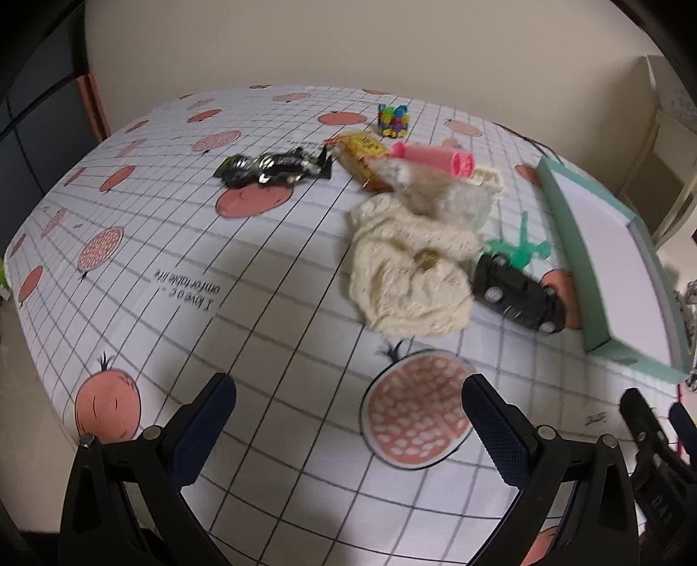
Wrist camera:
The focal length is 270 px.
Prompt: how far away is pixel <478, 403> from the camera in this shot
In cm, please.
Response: Pixel <478, 403> sits about 8.8 centimetres away.

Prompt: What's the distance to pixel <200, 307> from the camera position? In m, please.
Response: Its depth is about 0.151 metres.

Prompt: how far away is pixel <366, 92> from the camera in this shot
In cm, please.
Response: I'd say 42.0 centimetres.

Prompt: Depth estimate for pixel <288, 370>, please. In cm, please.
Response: About 13.3 centimetres.

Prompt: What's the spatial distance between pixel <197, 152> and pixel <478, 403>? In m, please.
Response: Roughly 0.384 metres in a straight line.

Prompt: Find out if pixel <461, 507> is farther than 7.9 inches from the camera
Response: Nope

